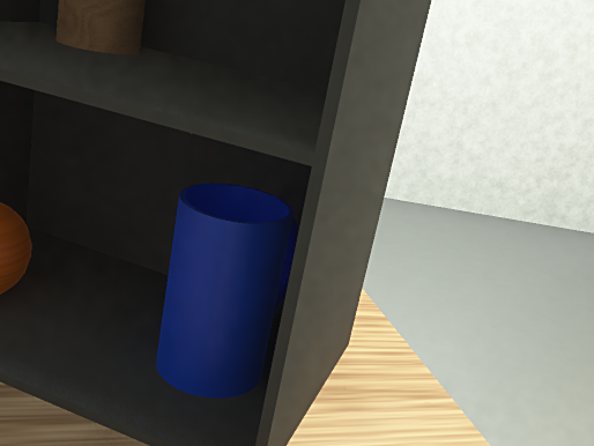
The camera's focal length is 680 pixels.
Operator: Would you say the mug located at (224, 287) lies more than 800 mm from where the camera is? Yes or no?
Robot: No.
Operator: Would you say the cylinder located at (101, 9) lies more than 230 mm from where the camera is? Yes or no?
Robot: Yes.
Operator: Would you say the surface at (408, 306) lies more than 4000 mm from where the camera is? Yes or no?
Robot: No.
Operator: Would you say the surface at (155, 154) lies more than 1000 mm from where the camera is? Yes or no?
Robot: No.
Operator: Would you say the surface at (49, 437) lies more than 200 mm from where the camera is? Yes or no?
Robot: Yes.
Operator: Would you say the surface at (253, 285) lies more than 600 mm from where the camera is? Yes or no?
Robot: No.
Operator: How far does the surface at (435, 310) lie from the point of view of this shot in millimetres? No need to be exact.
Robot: The depth is 2722 mm.
